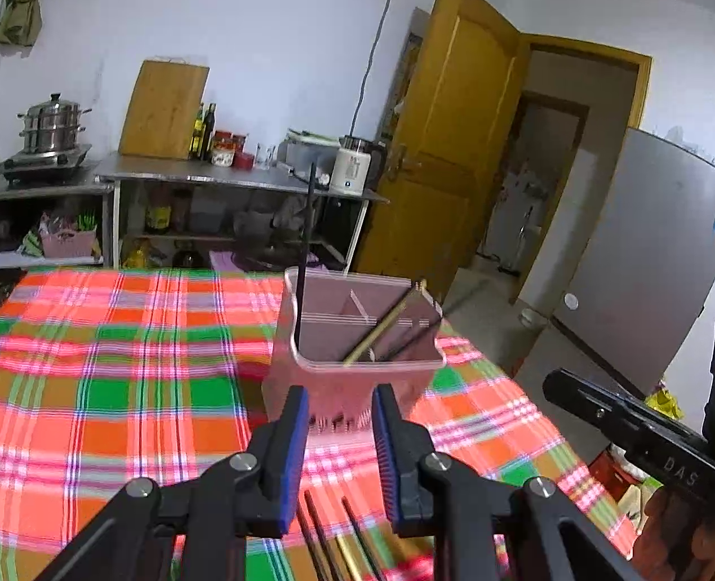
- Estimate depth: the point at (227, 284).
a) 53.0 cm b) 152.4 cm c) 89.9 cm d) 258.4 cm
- a)
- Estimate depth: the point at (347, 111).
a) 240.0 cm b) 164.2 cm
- b)
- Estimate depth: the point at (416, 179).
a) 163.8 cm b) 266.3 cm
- a)
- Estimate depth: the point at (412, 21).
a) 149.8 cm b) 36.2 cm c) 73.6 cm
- a)
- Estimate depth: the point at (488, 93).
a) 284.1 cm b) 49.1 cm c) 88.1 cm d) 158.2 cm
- d)
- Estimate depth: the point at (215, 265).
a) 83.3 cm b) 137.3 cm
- b)
